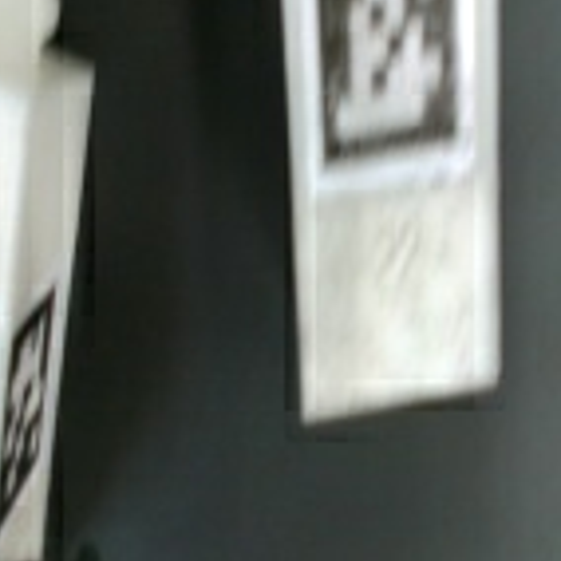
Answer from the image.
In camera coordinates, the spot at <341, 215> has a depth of 9.3 cm.
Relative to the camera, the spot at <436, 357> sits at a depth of 9.5 cm.
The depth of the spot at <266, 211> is 12.3 cm.
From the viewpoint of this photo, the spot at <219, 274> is 12.4 cm away.
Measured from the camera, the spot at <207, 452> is 12.9 cm away.
